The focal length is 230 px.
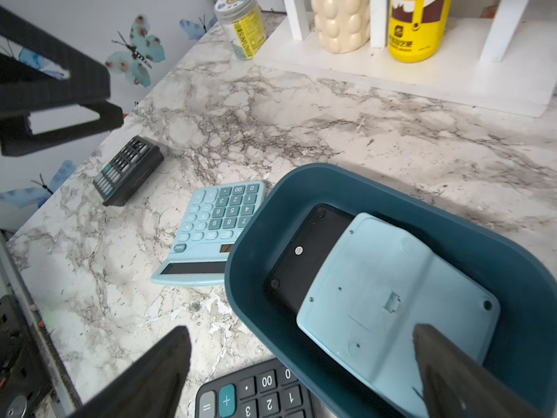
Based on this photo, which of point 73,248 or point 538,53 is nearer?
point 538,53

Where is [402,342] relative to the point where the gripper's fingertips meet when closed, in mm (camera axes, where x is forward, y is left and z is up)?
(81, -89, -47)

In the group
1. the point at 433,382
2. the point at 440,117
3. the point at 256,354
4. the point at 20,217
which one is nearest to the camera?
the point at 433,382

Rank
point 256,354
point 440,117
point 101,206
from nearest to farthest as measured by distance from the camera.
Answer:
point 256,354, point 440,117, point 101,206

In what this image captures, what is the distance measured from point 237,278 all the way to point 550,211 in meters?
0.320

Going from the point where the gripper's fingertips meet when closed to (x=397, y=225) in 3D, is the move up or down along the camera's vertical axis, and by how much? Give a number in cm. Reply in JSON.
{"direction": "up", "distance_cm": 3.4}

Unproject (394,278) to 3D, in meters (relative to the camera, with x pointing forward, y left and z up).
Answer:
(0.181, -0.095, -0.052)

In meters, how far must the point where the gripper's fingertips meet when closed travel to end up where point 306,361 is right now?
0.122

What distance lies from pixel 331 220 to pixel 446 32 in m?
0.333

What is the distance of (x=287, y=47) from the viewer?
454 millimetres

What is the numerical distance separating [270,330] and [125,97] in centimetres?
66.3

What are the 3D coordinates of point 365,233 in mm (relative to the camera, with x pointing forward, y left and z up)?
(196, -76, -20)

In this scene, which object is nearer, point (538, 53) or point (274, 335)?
point (274, 335)

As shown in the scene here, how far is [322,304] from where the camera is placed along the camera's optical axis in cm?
18.0

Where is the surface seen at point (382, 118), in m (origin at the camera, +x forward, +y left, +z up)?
(0.326, -0.152, 0.121)

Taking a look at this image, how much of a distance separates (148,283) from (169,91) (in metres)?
0.417

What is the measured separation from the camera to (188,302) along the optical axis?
309mm

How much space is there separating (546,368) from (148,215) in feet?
1.551

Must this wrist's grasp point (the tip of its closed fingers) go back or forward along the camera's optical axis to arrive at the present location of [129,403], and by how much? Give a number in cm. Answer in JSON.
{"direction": "back", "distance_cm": 2.3}

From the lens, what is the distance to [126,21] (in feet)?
1.850

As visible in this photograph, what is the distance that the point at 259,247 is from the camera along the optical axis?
26.6cm

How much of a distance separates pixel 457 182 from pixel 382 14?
10.02 inches

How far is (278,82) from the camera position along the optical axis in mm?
440

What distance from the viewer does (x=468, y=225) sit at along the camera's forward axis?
0.578 ft

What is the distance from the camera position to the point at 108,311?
345mm

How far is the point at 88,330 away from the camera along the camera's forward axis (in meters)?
0.342

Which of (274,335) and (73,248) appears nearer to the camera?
(274,335)
